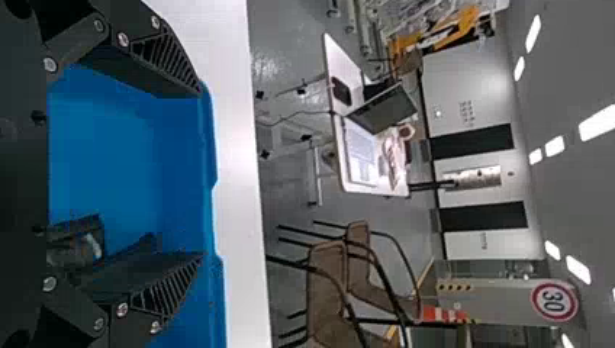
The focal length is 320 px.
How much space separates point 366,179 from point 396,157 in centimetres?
63.5

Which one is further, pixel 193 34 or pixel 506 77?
pixel 506 77

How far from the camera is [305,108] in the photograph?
2.514m

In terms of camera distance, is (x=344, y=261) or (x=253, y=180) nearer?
(x=253, y=180)

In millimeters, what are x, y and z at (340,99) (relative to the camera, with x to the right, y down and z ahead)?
(104, -270, 1159)

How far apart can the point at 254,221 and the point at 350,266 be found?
1401mm

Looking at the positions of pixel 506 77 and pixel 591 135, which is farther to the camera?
pixel 506 77

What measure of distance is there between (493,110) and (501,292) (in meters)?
3.958

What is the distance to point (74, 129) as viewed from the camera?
30.1 centimetres

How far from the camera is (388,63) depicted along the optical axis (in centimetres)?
525.1

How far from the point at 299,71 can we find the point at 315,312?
185.4 cm

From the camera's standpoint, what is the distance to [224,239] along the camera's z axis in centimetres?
46.4

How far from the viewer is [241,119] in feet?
1.770

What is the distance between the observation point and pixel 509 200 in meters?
7.056

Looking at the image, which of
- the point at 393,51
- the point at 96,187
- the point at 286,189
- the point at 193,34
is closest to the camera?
the point at 96,187

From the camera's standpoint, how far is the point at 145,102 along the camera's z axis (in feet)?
1.138

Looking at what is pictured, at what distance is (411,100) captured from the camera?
1.229 m

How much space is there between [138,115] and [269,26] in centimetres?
212.2

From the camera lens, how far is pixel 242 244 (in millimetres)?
498

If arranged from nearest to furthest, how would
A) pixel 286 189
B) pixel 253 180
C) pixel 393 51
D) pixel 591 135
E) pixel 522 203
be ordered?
pixel 253 180
pixel 286 189
pixel 591 135
pixel 393 51
pixel 522 203

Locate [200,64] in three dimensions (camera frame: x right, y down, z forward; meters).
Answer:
(-0.166, -0.163, 0.470)

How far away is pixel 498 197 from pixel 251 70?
23.198 feet

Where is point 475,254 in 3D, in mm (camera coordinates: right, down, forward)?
(3822, 1917, 7334)
